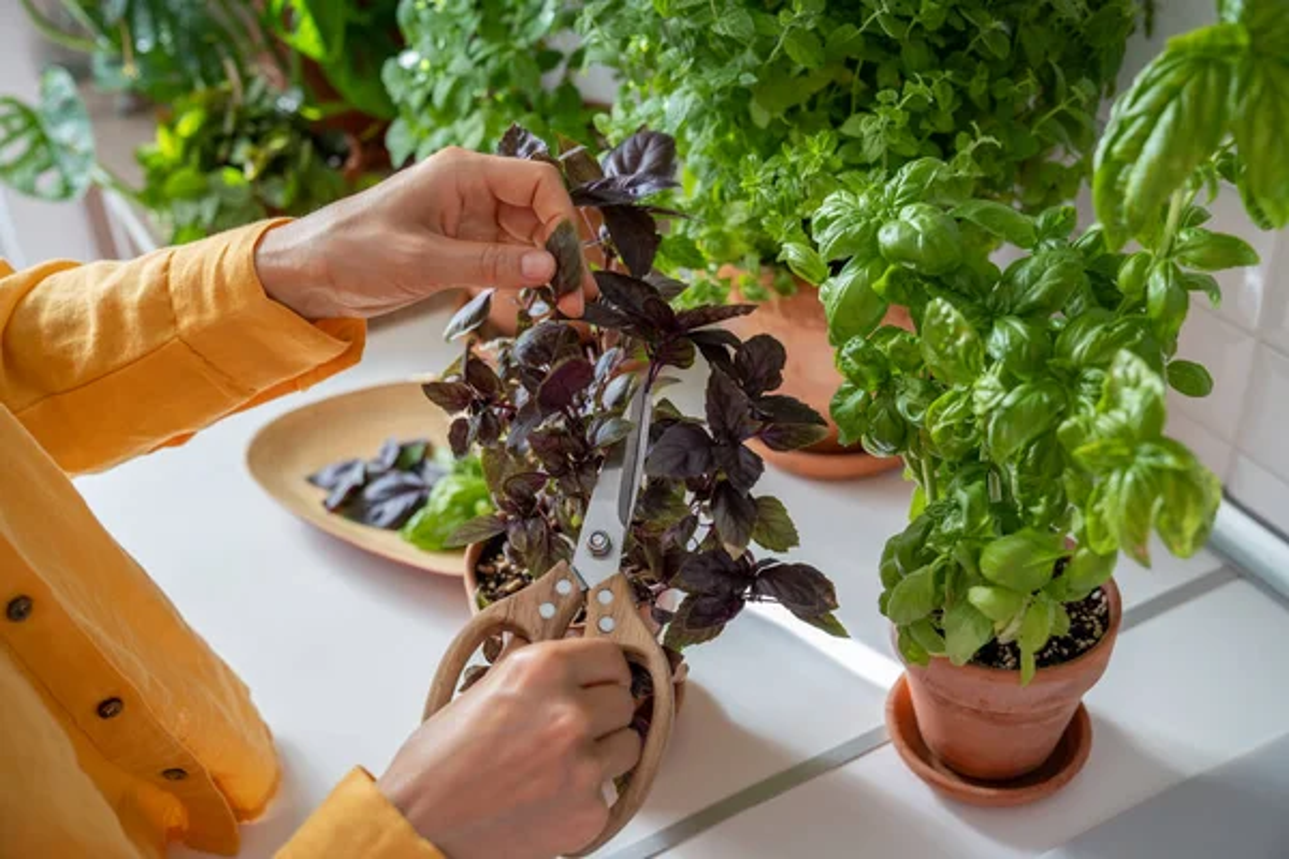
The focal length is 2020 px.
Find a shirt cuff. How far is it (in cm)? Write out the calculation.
Position in the image: (252, 321)
Edge pixels: (172, 256), (325, 376)
Apparent size = √((325 - 172)² + (376 - 256)²) = 194 px
Real size ≈ 11.5 cm
Distance from the camera = focal length × real size / apparent size = 2020 × 11.5 / 194 = 119.7 cm
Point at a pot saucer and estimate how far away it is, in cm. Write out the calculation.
Position in the image: (980, 789)
Edge pixels: (892, 741), (1077, 774)
Apparent size = √((1077 - 892)² + (774 - 741)²) = 188 px
Real size ≈ 11.0 cm
Distance from the camera = focal length × real size / apparent size = 2020 × 11.0 / 188 = 118.2 cm
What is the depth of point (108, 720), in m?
1.13
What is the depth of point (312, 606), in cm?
134.7
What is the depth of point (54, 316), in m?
1.20
